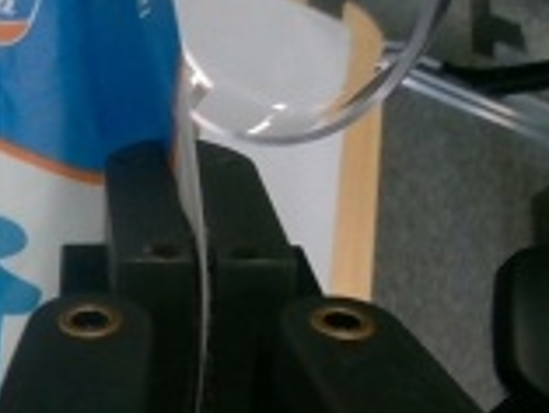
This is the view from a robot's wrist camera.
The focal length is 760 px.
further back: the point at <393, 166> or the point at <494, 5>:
the point at <494, 5>
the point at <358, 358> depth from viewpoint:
0.07 meters
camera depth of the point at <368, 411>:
0.07 meters
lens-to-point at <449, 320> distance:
1.20 meters
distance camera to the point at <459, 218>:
1.32 meters
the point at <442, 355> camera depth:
1.16 meters
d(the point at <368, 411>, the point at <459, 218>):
1.28 meters
